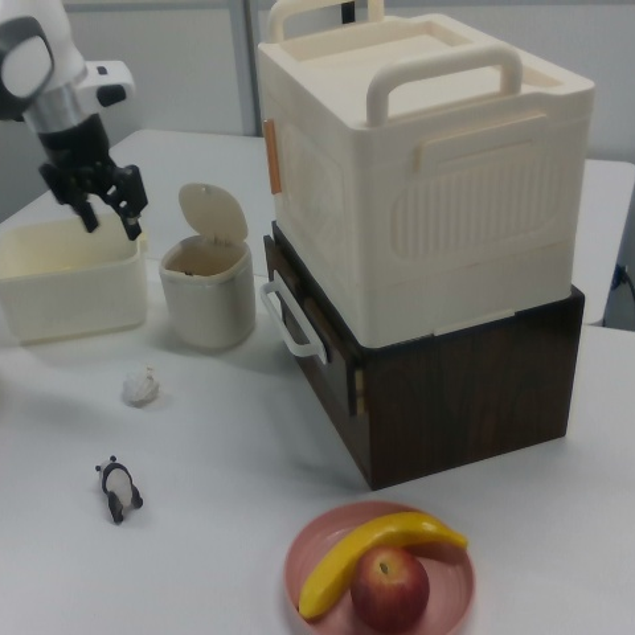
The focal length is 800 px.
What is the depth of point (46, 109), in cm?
86.8
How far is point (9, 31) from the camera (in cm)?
76.7
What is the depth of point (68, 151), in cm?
91.1
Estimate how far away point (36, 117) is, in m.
0.88
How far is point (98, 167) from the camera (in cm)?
94.0
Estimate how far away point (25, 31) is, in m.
0.78
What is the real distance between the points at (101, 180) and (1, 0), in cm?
23.9
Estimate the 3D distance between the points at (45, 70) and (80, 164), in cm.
13.9
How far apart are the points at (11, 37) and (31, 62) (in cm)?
3.1
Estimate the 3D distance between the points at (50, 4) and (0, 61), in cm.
10.6
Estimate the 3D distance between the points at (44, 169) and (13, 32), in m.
0.24
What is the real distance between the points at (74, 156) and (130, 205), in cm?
8.8
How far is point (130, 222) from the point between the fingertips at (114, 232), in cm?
5.0
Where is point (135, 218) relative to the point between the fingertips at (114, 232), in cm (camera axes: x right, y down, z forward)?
3.2, -1.2, -3.8
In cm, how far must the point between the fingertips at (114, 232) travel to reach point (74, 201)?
6.4
